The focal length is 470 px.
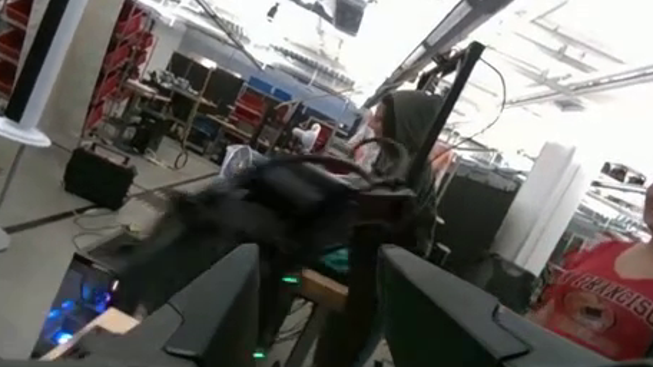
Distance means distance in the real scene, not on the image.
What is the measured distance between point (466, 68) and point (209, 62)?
4.528 metres

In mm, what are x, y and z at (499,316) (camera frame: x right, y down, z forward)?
(26, 20, 73)

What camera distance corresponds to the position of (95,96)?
4.609m

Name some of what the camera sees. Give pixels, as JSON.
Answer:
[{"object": "person", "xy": [645, 270]}]

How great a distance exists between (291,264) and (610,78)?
512.2cm

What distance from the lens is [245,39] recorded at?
5705 mm

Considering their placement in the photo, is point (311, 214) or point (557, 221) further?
point (557, 221)

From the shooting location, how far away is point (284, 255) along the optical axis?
0.320 meters

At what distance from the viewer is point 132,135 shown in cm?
543.6

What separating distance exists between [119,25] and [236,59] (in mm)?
1532

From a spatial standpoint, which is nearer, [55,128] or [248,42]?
[55,128]

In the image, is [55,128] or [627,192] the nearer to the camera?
[55,128]

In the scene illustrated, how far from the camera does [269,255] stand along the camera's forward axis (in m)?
0.321

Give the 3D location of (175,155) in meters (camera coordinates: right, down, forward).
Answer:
(-1.925, -0.355, 5.742)

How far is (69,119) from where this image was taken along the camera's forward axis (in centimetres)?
449.1

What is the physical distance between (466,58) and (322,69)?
400.7 centimetres

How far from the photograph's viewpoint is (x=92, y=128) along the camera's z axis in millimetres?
4777

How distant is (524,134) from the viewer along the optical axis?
5.300m
